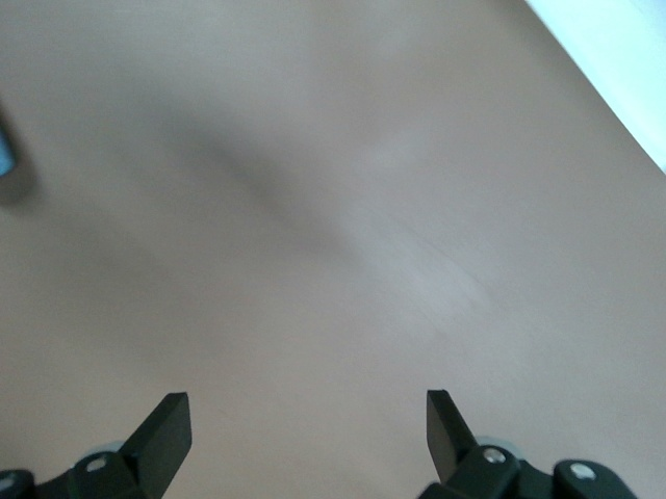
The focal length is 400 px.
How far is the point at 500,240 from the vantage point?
41.4 cm

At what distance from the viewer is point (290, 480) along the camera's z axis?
45.1 centimetres

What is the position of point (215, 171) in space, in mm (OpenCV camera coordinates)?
(-121, -81, 405)

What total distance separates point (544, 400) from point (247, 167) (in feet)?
1.327

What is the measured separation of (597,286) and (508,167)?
0.159m

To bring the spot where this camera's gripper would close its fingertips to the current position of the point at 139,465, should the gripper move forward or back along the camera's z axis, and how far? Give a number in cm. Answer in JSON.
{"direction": "back", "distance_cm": 5.1}

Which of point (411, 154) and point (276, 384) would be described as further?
point (276, 384)

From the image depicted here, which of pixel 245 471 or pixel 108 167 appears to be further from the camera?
pixel 245 471

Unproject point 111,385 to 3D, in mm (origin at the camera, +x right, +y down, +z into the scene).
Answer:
(-244, 146, 436)

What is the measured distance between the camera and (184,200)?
1.343 feet

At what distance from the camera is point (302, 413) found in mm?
440

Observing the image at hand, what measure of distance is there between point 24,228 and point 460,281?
0.456 m

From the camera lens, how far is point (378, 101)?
39.6 cm

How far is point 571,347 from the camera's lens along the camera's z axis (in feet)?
1.407

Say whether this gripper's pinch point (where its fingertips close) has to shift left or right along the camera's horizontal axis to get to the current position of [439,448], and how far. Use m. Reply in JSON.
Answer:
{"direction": "right", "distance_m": 0.045}

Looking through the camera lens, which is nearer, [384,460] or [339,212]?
[339,212]

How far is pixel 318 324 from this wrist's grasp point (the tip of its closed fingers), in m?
0.263

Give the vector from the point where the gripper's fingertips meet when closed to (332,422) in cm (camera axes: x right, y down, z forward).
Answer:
(0.7, 12.9, 27.7)

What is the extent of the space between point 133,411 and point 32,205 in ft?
0.796

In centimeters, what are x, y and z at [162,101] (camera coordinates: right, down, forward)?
(-17.1, -14.9, 39.6)

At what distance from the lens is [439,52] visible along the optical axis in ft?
1.278

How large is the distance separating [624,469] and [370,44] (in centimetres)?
53.5

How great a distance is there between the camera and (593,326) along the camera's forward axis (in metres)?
0.426

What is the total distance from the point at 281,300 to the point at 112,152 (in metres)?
0.228

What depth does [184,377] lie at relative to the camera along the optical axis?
43.5 centimetres
